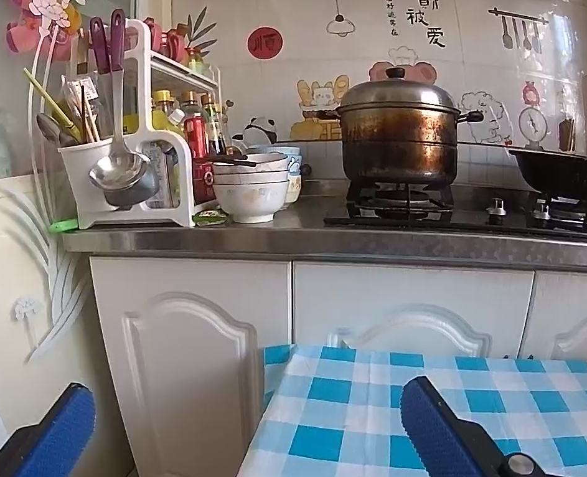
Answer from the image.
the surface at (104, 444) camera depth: 0.784 meters.
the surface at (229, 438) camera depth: 0.702 meters.
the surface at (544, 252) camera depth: 0.504 meters.
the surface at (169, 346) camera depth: 0.678 meters.
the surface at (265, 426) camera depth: 0.417 meters.
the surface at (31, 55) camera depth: 0.559 meters.
